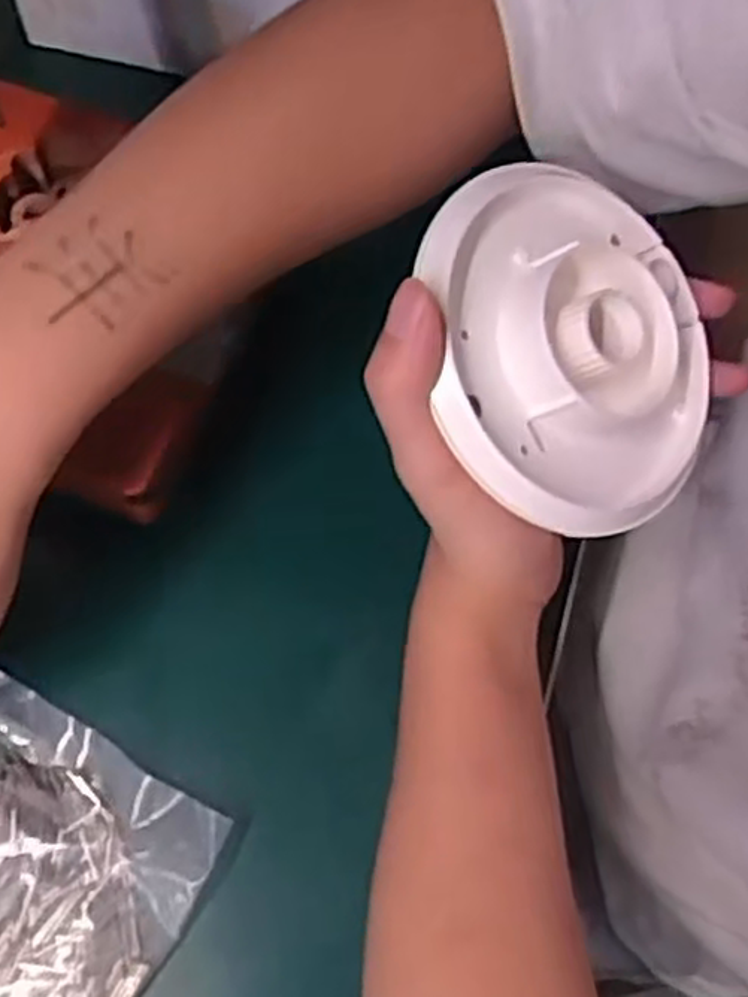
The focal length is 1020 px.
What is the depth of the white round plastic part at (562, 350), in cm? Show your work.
Endpoints: (564, 168), (564, 537)
Real size ≈ 12.4 cm
Size in pixels = 537 − 168 = 369 px
Depth = focal length × real size / size in pixels = 1020 × 12.4 / 369 = 34.3 cm
